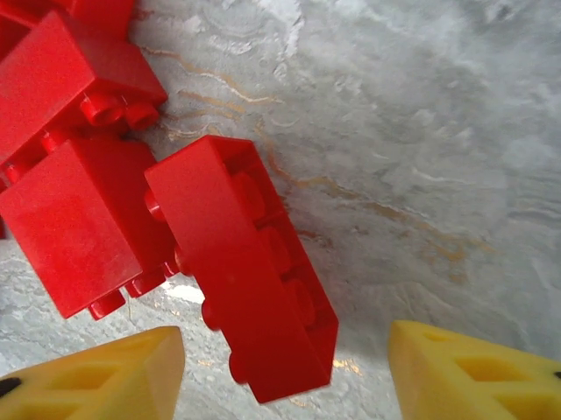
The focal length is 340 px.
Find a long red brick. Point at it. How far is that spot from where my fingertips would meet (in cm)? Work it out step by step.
Where the fingertips would meet: at (285, 339), depth ≈ 9.3 cm
Long red brick: at (245, 262), depth ≈ 7.8 cm
Forward = object depth − fingertip depth = 7.8 − 9.3 = -1.5 cm
Right of the fingertips ≈ -0.9 cm
Down from the fingertips ≈ -2.3 cm
Straight-line distance = √(forward² + right² + down²) = √((-1.5)² + (-0.9)² + (-2.3)²) = 2.9 cm
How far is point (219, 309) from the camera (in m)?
0.08
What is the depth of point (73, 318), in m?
0.13
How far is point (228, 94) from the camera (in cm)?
10.5
